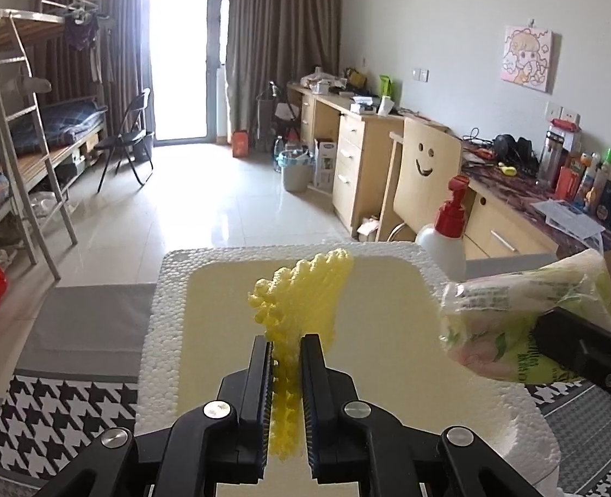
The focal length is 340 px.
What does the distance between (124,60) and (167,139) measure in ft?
3.494

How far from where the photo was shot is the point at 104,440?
0.192ft

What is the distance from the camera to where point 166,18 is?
8.820ft

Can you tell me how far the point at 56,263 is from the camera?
1550 millimetres

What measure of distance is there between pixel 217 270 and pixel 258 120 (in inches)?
122.36

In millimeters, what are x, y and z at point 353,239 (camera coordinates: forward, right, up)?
(2058, 296, 57)

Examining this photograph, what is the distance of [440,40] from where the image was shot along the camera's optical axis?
167.4 centimetres

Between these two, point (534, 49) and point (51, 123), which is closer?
point (534, 49)

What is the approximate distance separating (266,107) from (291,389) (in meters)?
3.185

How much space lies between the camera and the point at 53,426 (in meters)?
0.215

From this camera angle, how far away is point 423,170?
1162 millimetres

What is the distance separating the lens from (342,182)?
2066 millimetres

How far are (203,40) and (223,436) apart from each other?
3.810m

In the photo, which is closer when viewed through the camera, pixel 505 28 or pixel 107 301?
pixel 107 301

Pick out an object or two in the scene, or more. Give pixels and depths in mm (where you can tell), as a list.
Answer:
- open white polystyrene box [158,332]: 142 mm
- yellow foam mesh sleeve [302,305]

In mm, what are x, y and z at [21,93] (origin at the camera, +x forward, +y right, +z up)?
(1156, -1491, 852)

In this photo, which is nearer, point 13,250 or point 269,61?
point 13,250

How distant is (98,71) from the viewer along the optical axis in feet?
7.776
